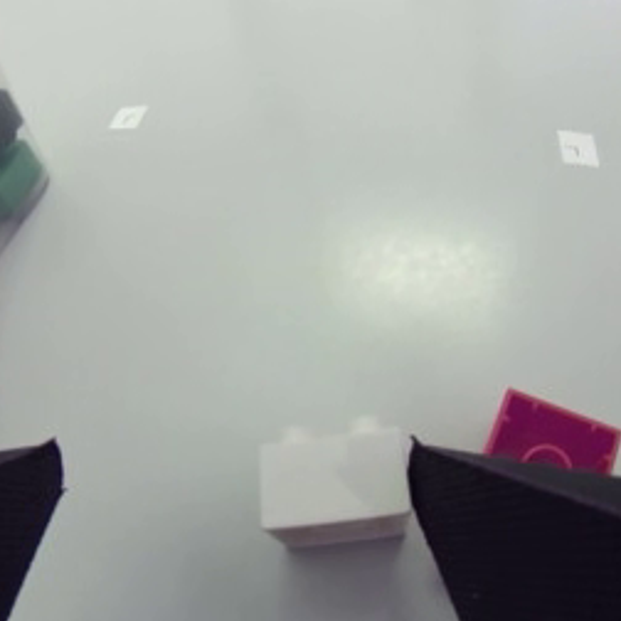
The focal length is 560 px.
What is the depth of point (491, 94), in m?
0.200
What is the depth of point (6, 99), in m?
0.200
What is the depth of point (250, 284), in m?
0.182
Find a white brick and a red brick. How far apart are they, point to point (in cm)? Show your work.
White brick: pixel (336, 486), depth ≈ 11.1 cm
Red brick: pixel (550, 432), depth ≈ 11.3 cm
Offset across the image ≈ 5.3 cm
Depth offset = 11.3 − 11.1 = 0.2 cm
Straight-line distance = √(offset across the image² + depth offset²) = √(5.3² + 0.2²) = 5.3 cm
